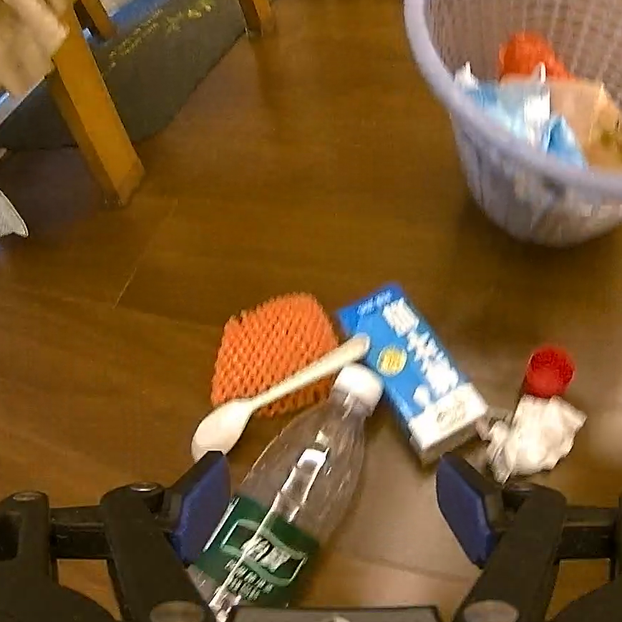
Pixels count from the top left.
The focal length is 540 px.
What width must the gripper clear to close on the blue milk carton, in centimeters? Reply in plain English.
Answer: 4.7 cm or so.
Estimate, in the real 3D scene, the distance from the red bottle cap at (549, 373) to the blue milk carton at (438, 406). [centimeters] Reply in plain English.
Answer: 9.5 cm
Give me a length estimate for the blue milk carton. [centimeters] Reply in plain English.
Answer: 12.1 cm end to end.
